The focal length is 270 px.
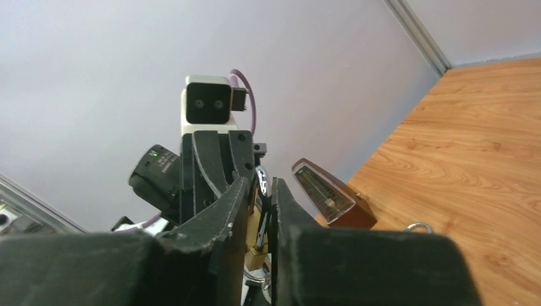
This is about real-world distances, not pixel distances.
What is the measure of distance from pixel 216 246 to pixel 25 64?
0.788 meters

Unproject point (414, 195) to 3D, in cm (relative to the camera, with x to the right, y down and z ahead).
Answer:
(30.1, 9.0, 55.9)

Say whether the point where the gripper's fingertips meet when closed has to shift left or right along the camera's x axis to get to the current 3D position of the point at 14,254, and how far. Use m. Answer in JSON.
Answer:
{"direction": "left", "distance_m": 0.025}

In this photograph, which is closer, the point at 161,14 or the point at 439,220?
the point at 439,220

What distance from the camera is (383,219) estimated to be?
1.887ft

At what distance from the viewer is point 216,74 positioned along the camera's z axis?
2.289ft

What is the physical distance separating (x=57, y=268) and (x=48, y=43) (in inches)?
30.99

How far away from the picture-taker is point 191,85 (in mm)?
238

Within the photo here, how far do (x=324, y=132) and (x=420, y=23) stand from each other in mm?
411

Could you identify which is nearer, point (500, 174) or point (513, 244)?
point (513, 244)

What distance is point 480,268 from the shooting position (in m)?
0.381

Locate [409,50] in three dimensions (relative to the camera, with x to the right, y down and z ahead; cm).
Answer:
(41.7, -29.9, 80.1)

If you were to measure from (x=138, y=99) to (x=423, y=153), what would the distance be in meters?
0.687

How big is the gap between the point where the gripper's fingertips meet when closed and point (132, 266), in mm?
116

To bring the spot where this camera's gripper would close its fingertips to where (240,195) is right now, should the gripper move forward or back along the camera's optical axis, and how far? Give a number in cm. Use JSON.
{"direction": "back", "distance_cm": 3.6}

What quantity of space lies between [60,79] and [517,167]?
0.924 m

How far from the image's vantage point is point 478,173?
0.484m

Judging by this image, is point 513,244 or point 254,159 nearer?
point 254,159

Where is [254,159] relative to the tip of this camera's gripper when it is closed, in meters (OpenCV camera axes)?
(-0.006, -0.011, 0.084)

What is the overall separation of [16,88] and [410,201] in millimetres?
894

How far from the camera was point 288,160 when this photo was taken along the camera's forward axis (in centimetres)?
77.7

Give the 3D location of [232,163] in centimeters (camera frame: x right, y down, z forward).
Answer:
(-3.0, 1.0, 23.2)

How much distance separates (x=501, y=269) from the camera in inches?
14.24

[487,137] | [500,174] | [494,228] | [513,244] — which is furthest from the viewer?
[487,137]

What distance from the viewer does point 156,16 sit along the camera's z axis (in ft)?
2.120

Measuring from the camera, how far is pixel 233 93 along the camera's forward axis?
254mm

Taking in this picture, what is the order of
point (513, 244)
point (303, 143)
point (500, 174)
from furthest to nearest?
point (303, 143) > point (500, 174) > point (513, 244)
